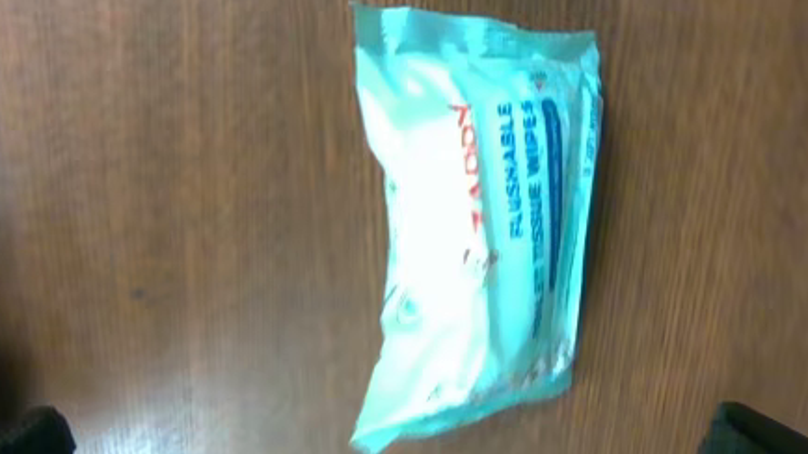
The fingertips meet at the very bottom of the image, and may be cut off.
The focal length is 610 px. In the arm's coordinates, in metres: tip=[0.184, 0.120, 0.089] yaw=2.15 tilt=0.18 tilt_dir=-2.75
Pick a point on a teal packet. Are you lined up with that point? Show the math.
Teal packet: pixel (479, 88)
Spot straight below the gripper: (396, 271)
Gap right in the picture ~ 0.020 m
Gap up in the picture ~ 0.050 m
Picture right, in the arm's axes = (cos(yaw), sin(yaw)) = (cos(2.15), sin(2.15)) = (-0.547, 0.837)
Picture up, in the arm's axes = (-sin(yaw), cos(yaw)) = (-0.837, -0.547)
Move = gap right * picture right + gap up * picture up = 0.020 * (-0.547, 0.837) + 0.050 * (-0.837, -0.547) = (-0.053, -0.011) m
New position = tip + move = (0.184, 0.120) + (-0.053, -0.011) = (0.131, 0.109) m
Length of the move = sqrt((-0.053)**2 + (-0.011)**2) = 0.054 m
Lined up (within 0.02 m)? 0.054 >= 0.02, so no
